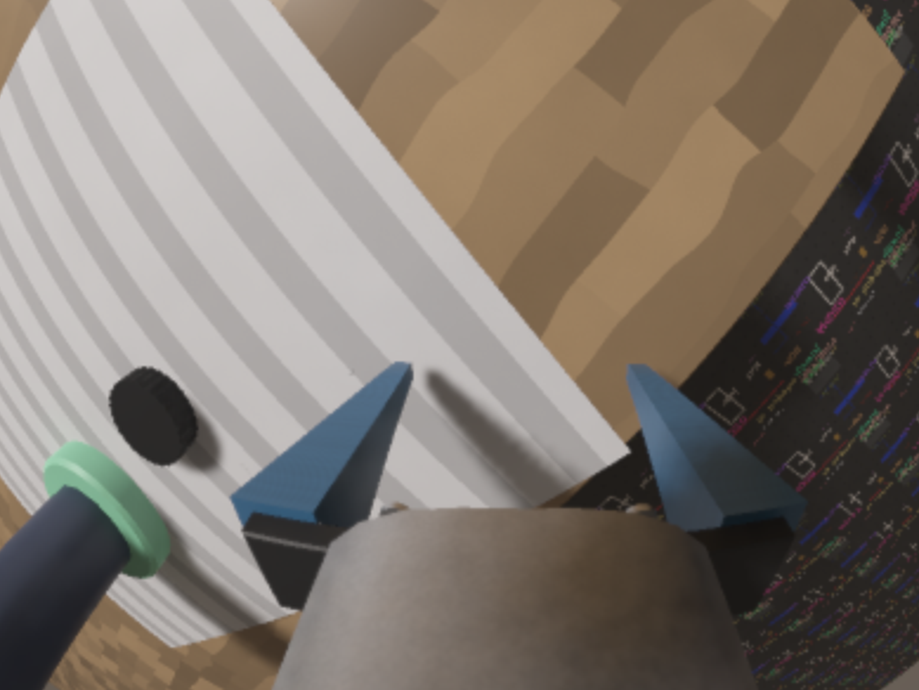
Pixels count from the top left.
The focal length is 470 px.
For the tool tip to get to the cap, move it 5.7 inches to the left, 1.0 inches down and 0.4 inches back.
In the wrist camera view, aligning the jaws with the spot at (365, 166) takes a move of 1.9 inches to the left and 2.5 inches up.
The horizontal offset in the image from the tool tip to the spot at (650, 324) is 1.7 inches to the right.
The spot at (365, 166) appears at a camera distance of 5.3 inches.
